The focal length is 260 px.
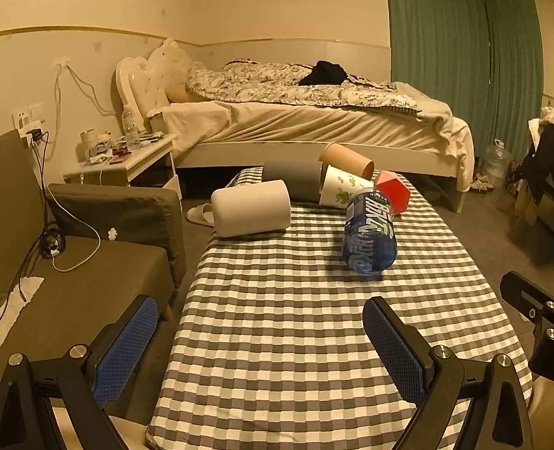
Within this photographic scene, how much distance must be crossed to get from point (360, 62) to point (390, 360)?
2.952 meters

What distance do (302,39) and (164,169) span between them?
2.094 metres

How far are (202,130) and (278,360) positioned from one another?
4.280 feet

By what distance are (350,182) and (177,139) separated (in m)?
1.165

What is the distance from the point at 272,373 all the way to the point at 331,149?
39.3cm

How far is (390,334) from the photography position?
83 millimetres

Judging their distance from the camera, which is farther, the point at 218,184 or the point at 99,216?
the point at 218,184

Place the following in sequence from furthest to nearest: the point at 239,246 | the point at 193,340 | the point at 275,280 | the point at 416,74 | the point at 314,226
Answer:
the point at 416,74 > the point at 314,226 > the point at 239,246 > the point at 275,280 > the point at 193,340

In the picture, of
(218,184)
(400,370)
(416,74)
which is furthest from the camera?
(416,74)

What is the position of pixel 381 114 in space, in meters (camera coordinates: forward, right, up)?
(1.181, 0.560, 0.580)

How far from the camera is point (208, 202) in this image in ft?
4.918

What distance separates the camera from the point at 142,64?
1.208m

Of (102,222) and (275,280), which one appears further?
(102,222)

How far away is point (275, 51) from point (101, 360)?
289.5cm

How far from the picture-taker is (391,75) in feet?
7.553

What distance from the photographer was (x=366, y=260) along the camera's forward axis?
27.9cm

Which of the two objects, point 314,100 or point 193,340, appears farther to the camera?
point 314,100

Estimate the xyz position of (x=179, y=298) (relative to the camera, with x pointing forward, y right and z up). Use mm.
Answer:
(835, -345, -262)

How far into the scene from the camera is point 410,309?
0.805ft

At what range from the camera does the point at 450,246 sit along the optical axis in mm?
333

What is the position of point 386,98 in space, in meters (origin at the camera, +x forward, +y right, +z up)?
(1.149, 0.589, 0.666)

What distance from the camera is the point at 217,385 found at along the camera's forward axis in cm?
17.9

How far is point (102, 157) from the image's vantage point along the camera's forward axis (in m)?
0.853
